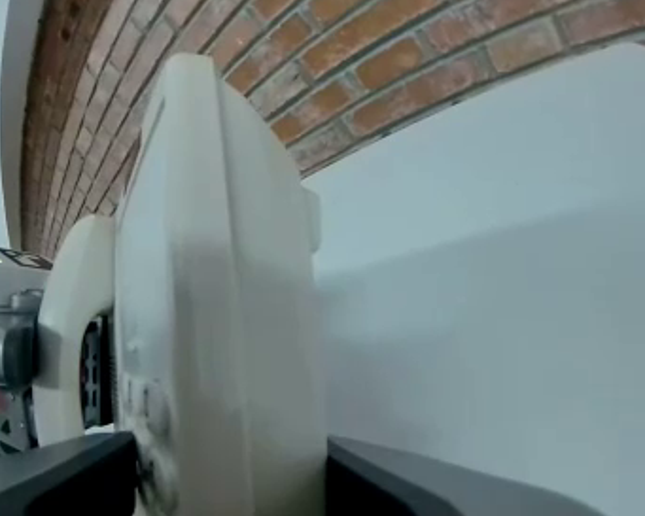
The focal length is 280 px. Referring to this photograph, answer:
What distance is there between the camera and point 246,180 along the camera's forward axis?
0.072 metres

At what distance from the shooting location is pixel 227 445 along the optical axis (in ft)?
0.168

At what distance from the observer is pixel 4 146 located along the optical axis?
52.6cm

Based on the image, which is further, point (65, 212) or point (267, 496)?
point (65, 212)

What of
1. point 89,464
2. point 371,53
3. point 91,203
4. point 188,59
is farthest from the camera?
point 91,203

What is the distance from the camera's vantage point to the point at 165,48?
0.440 m

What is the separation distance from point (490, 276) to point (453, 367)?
0.277 ft

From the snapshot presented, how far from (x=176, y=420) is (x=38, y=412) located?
5.88 inches

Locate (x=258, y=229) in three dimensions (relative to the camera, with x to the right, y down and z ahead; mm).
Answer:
(-16, -7, 71)

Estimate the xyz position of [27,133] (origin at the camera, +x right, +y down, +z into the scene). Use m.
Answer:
(-0.976, -0.505, 0.633)

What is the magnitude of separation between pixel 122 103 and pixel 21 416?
698 millimetres

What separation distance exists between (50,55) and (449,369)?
1007 mm

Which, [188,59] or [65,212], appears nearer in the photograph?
[188,59]

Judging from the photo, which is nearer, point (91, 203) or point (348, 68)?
point (348, 68)

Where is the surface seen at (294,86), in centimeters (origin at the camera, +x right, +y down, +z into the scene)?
(-3.3, -29.0, 46.2)

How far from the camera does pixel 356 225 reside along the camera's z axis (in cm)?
39.5

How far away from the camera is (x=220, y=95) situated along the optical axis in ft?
0.247

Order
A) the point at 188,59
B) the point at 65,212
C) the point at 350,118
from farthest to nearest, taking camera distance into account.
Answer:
the point at 65,212 > the point at 350,118 > the point at 188,59

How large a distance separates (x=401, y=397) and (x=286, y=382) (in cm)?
21.4

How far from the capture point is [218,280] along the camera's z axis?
0.060 m

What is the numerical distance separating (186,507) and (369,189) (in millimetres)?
417

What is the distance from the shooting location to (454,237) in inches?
11.70

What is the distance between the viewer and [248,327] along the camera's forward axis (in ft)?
0.203
